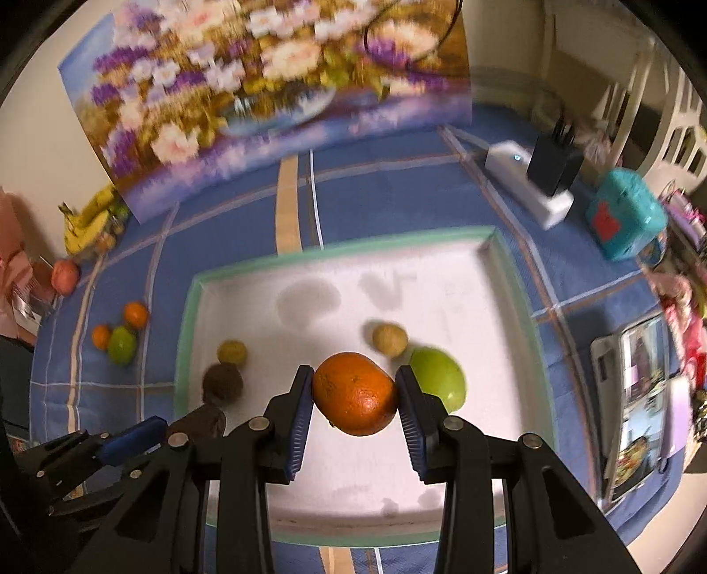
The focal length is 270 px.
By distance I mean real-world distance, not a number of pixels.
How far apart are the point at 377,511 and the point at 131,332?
1.046ft

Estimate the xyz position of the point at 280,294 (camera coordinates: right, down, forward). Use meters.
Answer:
(-0.066, -0.008, 0.244)

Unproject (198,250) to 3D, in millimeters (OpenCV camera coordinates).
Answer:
(-190, -65, 292)

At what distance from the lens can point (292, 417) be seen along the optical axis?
0.078m

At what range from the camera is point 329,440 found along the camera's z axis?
18.5 centimetres

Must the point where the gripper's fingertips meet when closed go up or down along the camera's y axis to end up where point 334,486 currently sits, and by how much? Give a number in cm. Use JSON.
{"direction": "down", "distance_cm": 10.0}

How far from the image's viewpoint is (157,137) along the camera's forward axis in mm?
264

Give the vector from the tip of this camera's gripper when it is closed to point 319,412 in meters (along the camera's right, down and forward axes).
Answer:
(-0.026, 0.047, 0.066)

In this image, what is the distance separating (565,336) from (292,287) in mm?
253

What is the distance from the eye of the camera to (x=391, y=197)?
0.889 ft

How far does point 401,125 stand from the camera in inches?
12.59

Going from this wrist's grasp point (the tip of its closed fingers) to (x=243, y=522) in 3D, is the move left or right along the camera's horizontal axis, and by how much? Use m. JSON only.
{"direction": "left", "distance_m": 0.024}

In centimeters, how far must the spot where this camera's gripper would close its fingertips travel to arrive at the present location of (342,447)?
8.8

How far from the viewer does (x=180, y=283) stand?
27.6cm

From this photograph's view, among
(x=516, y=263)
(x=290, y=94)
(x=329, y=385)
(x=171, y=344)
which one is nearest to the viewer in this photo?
(x=329, y=385)

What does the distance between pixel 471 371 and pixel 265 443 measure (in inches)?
6.59

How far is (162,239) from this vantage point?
1.057 feet

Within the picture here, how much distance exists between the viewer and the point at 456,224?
0.244 metres

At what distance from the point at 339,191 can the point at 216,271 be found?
15.8cm

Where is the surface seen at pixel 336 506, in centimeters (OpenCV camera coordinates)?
(-1.2, 15.3, 16.2)

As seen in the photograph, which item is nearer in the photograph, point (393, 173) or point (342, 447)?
point (342, 447)

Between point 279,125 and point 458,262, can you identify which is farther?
point 279,125

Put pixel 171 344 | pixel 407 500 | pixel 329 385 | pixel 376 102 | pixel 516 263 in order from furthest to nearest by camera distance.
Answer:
pixel 376 102 > pixel 171 344 > pixel 516 263 > pixel 407 500 > pixel 329 385

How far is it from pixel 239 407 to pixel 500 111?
58.3 cm

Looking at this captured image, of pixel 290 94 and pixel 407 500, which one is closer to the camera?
pixel 407 500

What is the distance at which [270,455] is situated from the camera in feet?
0.212

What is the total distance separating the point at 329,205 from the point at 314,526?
30.2 cm
